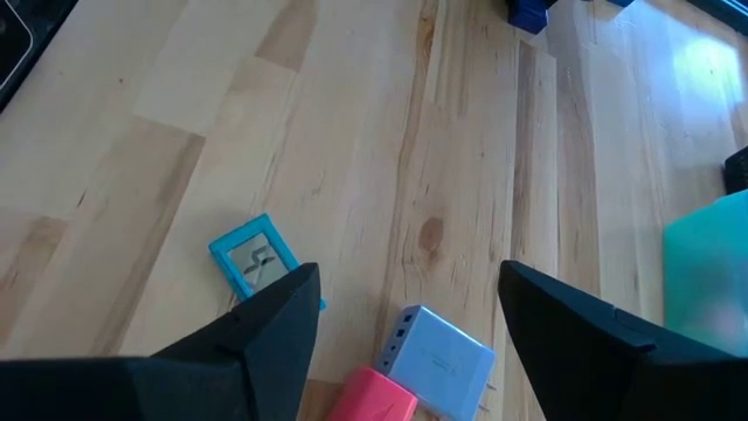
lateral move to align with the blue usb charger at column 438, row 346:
right 2 centimetres
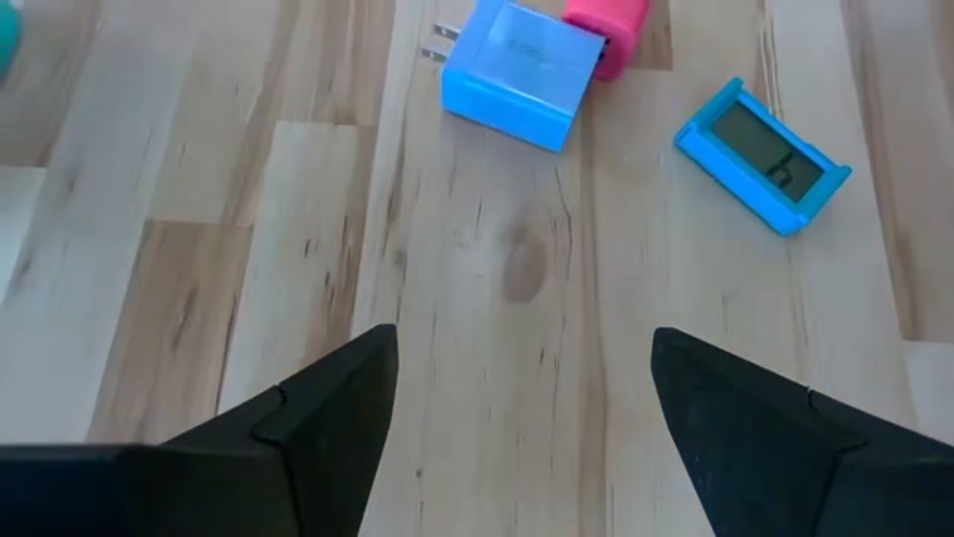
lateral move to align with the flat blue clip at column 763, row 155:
right 11 centimetres
